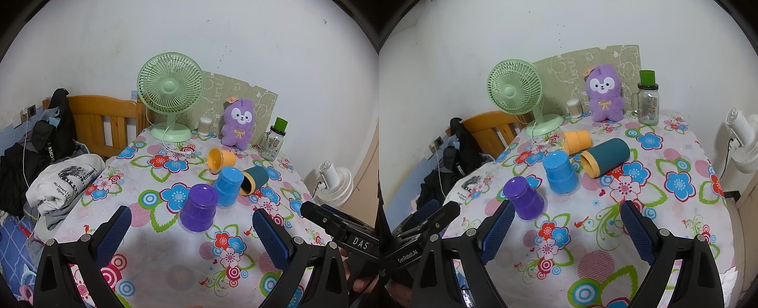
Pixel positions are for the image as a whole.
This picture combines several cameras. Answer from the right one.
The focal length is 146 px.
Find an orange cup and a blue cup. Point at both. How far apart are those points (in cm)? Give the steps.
Orange cup: at (577, 141), depth ≈ 37.9 cm
Blue cup: at (560, 174), depth ≈ 28.4 cm
Difference across the image ≈ 8.6 cm
Depth difference = 37.9 - 28.4 = 9.5 cm
Straight-line distance = √(difference across the image² + depth difference²) = √(8.6² + 9.5²) = 12.8 cm
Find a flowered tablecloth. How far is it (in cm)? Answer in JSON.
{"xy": [568, 237], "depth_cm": 24.0}
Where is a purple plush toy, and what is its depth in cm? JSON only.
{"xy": [604, 92], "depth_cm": 46.5}
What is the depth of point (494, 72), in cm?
38.9
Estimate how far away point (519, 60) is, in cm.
36.3
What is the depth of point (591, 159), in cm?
30.3
